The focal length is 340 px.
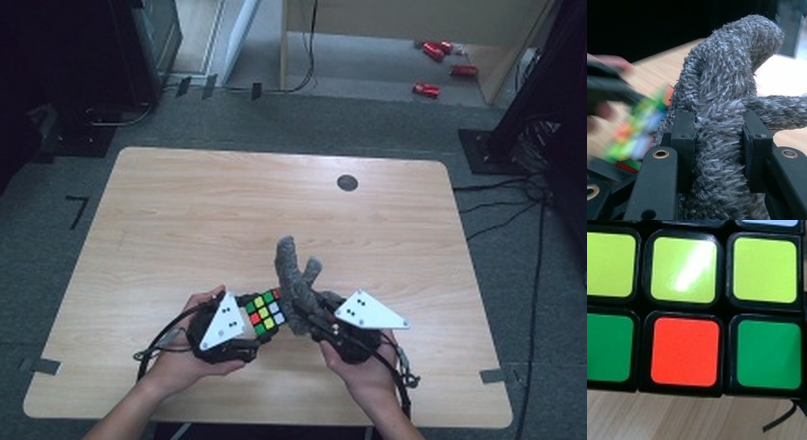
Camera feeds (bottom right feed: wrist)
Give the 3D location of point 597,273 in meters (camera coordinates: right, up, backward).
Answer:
(-0.024, 0.013, -0.077)

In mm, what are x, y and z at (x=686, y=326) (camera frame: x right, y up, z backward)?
(-3, 1, -79)

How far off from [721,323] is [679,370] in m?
0.014

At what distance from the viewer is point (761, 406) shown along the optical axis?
7.00 inches

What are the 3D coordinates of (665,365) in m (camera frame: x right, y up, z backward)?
(-0.007, -0.008, -0.077)

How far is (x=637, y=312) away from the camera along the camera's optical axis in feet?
0.262

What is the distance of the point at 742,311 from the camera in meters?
0.082

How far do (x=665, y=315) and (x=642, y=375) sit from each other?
0.048ft

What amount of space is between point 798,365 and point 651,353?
33 millimetres

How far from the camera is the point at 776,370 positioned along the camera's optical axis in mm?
82

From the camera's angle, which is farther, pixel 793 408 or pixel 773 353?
pixel 793 408

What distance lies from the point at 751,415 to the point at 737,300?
0.348 feet

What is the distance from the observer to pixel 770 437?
6.63 inches

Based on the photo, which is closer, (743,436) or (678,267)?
(678,267)

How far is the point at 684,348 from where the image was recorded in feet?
0.256

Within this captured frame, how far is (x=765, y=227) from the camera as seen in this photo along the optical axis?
8.4 cm

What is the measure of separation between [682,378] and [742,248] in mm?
34

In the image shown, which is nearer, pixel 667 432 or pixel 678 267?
pixel 678 267

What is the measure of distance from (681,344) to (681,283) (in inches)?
0.57

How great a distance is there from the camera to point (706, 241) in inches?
3.21

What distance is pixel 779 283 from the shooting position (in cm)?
8.4
